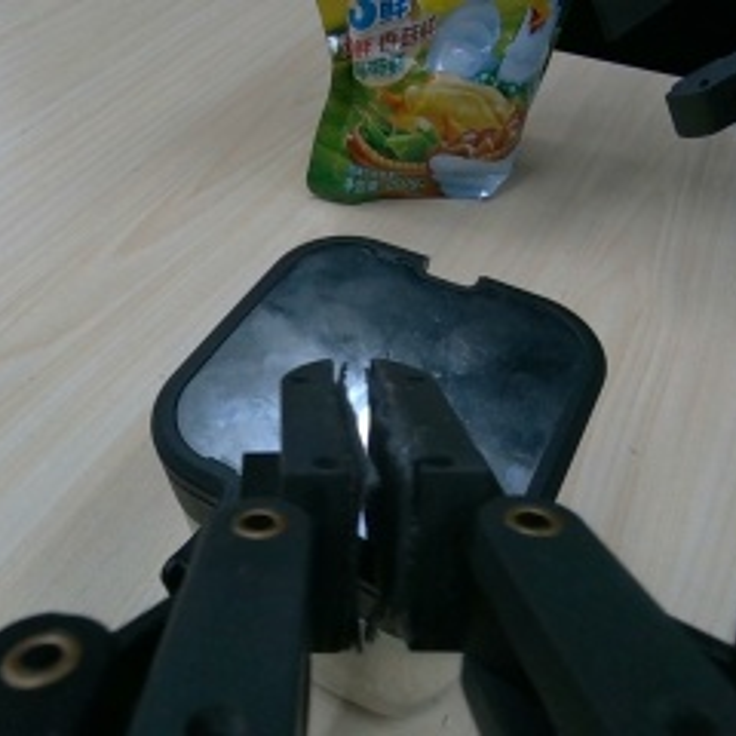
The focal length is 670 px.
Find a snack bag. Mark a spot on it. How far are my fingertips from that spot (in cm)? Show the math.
Where the fingertips would meet: pixel (357, 412), depth ≈ 11.4 cm
Snack bag: pixel (437, 59), depth ≈ 26.2 cm
Ahead = object depth - fingertip depth = 26.2 - 11.4 = 14.8 cm
Right of the fingertips ≈ 4.4 cm
Down from the fingertips ≈ -12.9 cm
Total distance = √(ahead² + right² + down²) = √(14.8² + 4.4² + (-12.9)²) = 20.1 cm
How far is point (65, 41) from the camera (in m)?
0.43
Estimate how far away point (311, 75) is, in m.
0.39
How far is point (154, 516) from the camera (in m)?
0.21
